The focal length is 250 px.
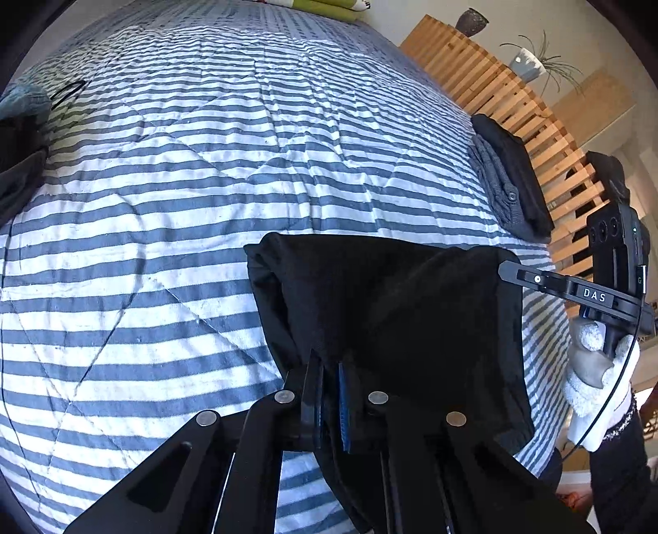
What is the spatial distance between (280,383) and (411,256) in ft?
0.42

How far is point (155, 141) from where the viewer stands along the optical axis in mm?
148

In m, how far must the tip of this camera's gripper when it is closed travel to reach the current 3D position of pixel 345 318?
0.02

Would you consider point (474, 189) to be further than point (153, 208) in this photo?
Yes

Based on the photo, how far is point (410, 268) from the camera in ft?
0.58

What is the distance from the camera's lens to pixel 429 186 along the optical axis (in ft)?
0.88

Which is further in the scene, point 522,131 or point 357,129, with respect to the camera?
point 522,131

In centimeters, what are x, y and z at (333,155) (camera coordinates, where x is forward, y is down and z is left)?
(21.8, -11.2, 0.0)

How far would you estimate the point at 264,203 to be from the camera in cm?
17.1

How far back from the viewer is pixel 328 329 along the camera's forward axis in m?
0.13

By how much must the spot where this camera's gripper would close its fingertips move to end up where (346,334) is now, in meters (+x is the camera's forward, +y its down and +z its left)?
(0.006, -0.002, -0.007)

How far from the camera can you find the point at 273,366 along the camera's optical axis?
136mm

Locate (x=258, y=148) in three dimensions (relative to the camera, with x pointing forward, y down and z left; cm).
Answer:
(18.9, -10.8, 6.4)

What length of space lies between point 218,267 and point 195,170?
0.270ft

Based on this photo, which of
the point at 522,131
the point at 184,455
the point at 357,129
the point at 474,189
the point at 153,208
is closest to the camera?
the point at 184,455

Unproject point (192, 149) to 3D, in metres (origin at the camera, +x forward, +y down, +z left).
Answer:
(0.161, -0.100, 0.114)

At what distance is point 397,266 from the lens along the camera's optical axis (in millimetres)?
174

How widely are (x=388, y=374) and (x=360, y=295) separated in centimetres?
5.2

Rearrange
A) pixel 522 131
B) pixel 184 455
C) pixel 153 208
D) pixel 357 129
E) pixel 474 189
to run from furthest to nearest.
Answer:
pixel 522 131 → pixel 474 189 → pixel 357 129 → pixel 153 208 → pixel 184 455

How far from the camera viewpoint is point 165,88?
0.16 metres

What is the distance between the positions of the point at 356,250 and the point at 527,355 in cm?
27.6

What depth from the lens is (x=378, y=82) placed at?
340mm

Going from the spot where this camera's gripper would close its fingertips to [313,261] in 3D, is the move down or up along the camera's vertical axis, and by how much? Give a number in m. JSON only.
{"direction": "up", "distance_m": 0.042}

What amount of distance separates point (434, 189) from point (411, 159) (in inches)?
1.76

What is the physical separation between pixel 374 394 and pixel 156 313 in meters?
0.12

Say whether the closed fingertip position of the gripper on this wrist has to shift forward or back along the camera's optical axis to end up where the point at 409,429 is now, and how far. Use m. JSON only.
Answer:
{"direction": "back", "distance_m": 0.073}

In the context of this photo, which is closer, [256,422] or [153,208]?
[256,422]
